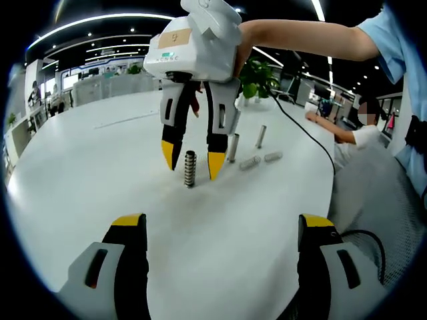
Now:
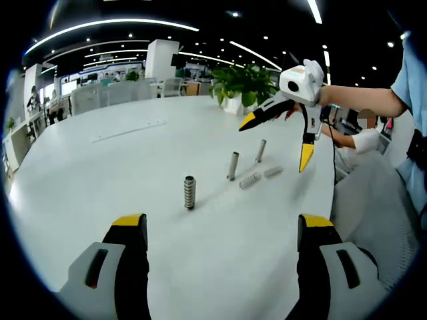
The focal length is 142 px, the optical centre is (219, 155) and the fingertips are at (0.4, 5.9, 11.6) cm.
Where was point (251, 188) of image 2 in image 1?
[251, 171]
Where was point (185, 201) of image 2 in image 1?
[185, 177]
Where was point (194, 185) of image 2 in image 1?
[195, 161]
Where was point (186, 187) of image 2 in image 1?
[187, 161]
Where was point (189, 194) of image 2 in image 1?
[190, 169]
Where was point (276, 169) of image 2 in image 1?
[276, 154]
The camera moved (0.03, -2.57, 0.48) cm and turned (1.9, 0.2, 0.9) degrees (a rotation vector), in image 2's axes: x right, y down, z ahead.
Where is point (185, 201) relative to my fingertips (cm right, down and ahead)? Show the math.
Match in image 1: (185, 177)
Lens distortion: too large to triangulate
Estimated depth ~ 19.3 cm
Right of the camera ~ -5.0 cm
Down from the camera ~ 6.5 cm
From the fingertips = (right, down, depth) - fingertips = (-5.0, 6.5, 19.3) - (0.4, 5.9, 11.6) = (-5.4, 0.6, 7.7) cm
Between the fingers? no
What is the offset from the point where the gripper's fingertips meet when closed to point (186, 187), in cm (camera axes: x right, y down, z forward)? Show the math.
Match in image 1: (187, 161)
Lens distortion: small
Without the rotation = (187, 161) rotated by (-1.9, -0.2, -0.9) degrees = (187, 166)
Parallax in y = 166 - 187 = -21 px
Pixels from centre = 166 - 155 = 11 px
Depth = (focal length * move down - pixels from centre * move ahead) / parallax = (142 * (-2.57) - 11 * 0.48) / (-21) = (-364.94 - 5.28) / (-21) = -370.22 / (-21) = 17.6 cm
Right of the camera ~ -4.3 cm
Down from the camera ~ 4.0 cm
From the fingertips = (right, down, depth) - fingertips = (-4.3, 4.0, 17.6) - (0.4, 5.9, 11.6) = (-4.7, -1.9, 6.0) cm
Between the fingers? no
